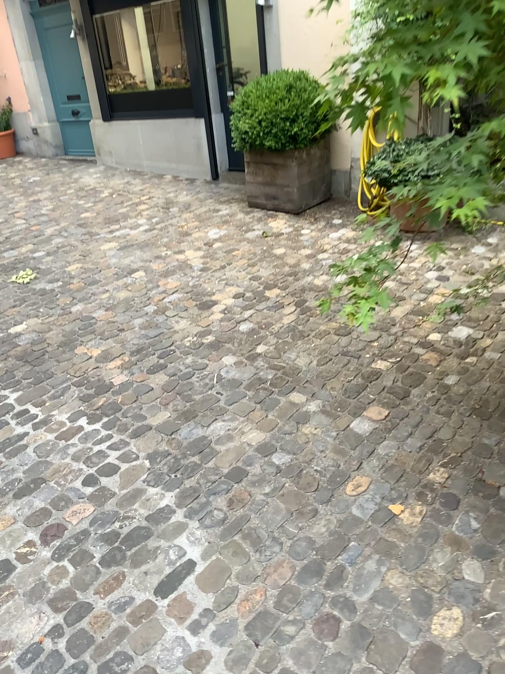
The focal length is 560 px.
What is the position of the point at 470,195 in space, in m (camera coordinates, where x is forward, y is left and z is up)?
(1.02, -0.40, 0.25)

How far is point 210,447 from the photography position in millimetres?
2297

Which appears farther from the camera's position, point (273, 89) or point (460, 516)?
point (273, 89)

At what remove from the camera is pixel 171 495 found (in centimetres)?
207

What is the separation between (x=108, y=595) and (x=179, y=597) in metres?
0.22

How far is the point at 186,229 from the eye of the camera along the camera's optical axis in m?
4.85

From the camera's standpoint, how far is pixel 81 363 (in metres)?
2.96

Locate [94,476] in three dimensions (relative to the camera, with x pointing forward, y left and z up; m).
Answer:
(2.18, 0.61, -0.57)

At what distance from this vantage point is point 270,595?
1.67 m

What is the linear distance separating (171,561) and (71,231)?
150 inches

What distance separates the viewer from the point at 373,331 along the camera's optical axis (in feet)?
9.91

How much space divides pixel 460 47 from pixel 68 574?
177 cm

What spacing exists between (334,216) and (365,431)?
2.95 metres

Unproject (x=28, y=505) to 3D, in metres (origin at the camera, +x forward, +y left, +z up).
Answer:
(2.06, 0.82, -0.64)

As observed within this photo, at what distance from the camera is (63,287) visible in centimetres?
389

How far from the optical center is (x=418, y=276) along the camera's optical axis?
3.66 m

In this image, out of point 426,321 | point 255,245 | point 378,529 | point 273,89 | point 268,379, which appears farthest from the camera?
point 273,89

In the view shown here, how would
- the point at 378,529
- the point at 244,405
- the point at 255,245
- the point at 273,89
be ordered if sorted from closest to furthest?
1. the point at 378,529
2. the point at 244,405
3. the point at 255,245
4. the point at 273,89

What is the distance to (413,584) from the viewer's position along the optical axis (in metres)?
1.66

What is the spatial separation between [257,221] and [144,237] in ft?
3.26

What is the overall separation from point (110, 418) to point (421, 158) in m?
1.79

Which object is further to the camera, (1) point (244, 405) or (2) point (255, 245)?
(2) point (255, 245)

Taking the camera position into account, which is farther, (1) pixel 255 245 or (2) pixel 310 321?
(1) pixel 255 245
